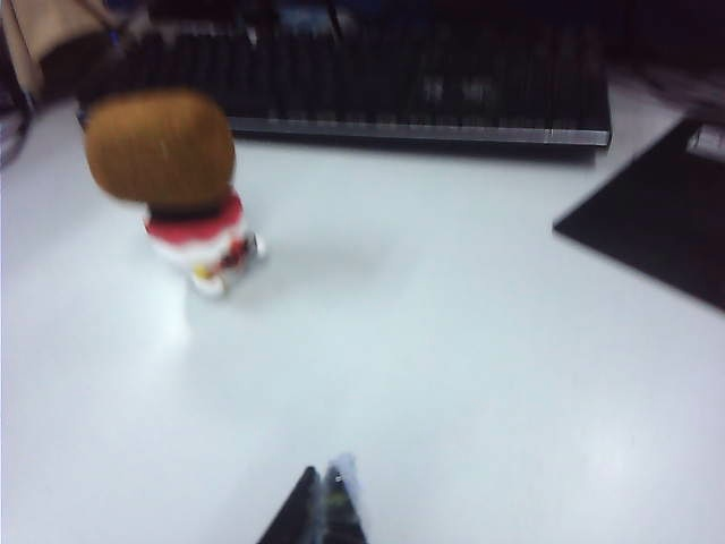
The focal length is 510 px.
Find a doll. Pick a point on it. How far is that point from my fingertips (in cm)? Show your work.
Where the fingertips would meet: pixel (320, 471), depth ≈ 9.6 cm
Doll: pixel (160, 146), depth ≈ 22.9 cm
Forward = object depth − fingertip depth = 22.9 − 9.6 = 13.3 cm
Right of the fingertips ≈ -8.4 cm
Down from the fingertips ≈ -9.2 cm
Distance = √(forward² + right² + down²) = √(13.3² + (-8.4)² + (-9.2)²) = 18.2 cm
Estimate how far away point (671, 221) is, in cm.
32.1
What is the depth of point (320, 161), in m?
0.399
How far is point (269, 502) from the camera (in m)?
0.204
